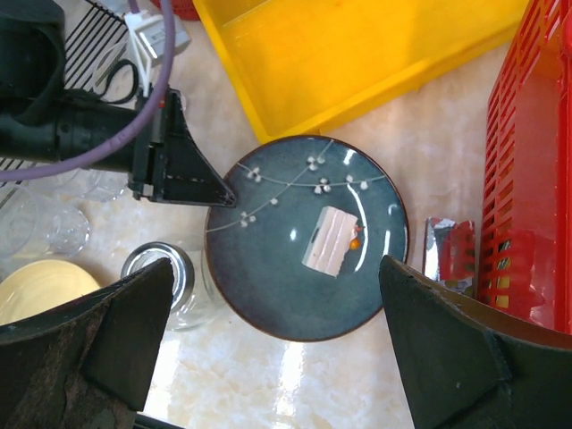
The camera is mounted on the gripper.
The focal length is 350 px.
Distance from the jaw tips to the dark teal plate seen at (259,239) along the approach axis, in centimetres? 14.9 cm.
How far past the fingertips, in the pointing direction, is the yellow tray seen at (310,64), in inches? 14.1 in.
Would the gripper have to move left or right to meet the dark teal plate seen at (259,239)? Left.
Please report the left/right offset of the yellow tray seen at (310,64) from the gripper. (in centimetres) 3.7 cm to the right.
